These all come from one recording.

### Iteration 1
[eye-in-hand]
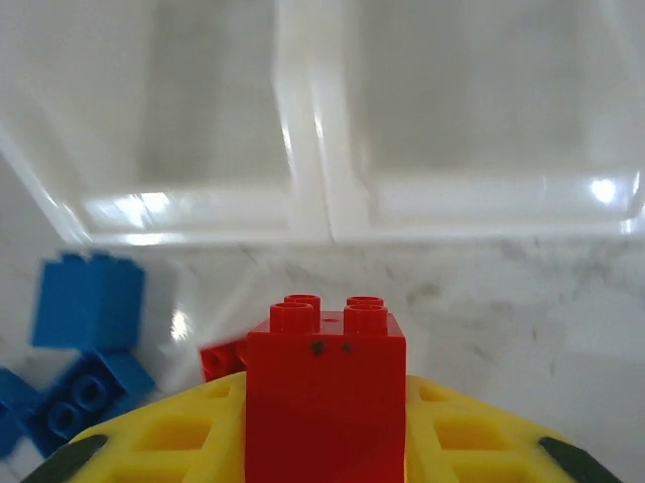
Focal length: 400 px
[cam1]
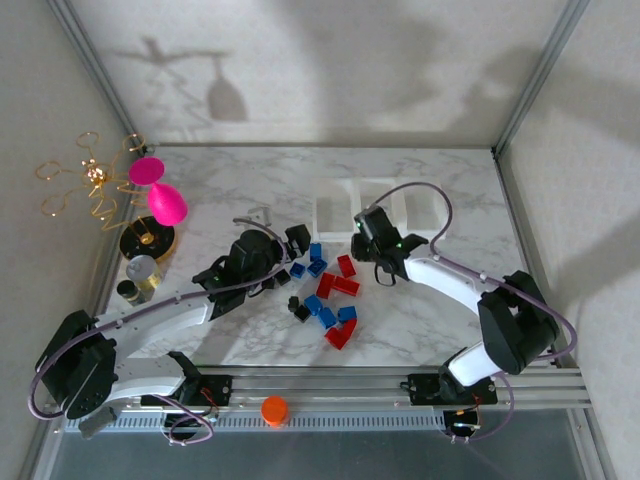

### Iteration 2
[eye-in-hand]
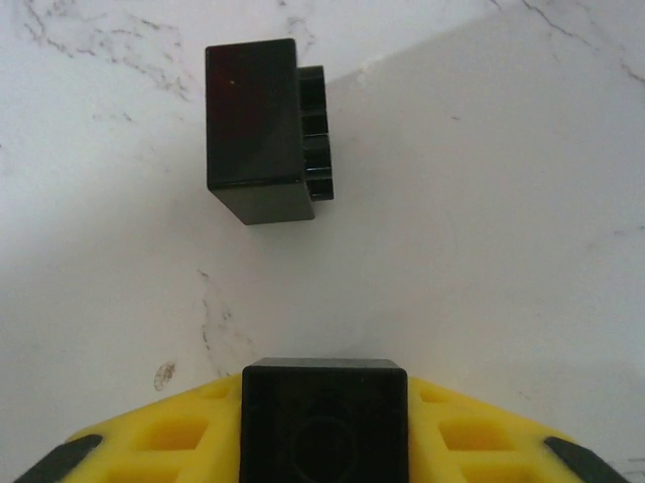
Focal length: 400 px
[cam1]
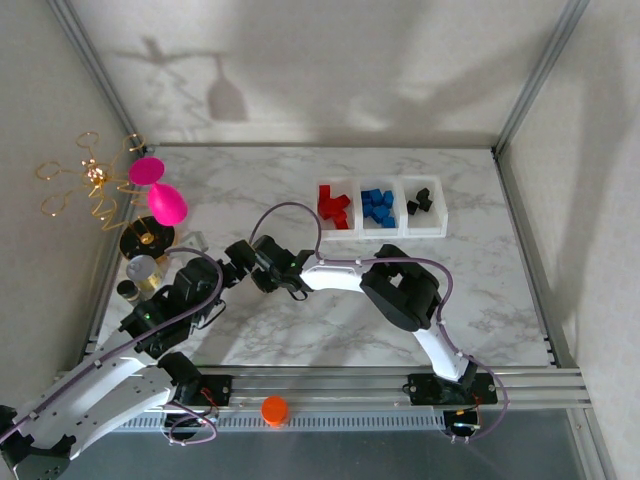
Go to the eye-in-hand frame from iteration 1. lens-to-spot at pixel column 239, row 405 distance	7.5 centimeters
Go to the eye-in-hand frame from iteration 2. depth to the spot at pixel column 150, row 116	11.5 centimeters
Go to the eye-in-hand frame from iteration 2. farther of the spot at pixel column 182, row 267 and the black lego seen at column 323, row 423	the spot at pixel column 182, row 267
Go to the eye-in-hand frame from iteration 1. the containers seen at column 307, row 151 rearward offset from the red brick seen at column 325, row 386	6.2 centimeters
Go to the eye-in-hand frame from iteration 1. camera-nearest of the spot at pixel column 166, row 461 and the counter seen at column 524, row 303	the spot at pixel column 166, row 461
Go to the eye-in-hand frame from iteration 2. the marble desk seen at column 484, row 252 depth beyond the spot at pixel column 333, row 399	2.7 centimeters
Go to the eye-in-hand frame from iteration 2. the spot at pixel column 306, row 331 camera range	10.1 centimeters
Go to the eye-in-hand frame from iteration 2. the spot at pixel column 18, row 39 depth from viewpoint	12.3 centimeters
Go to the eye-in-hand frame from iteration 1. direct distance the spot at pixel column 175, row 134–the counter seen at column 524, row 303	19.0 centimeters
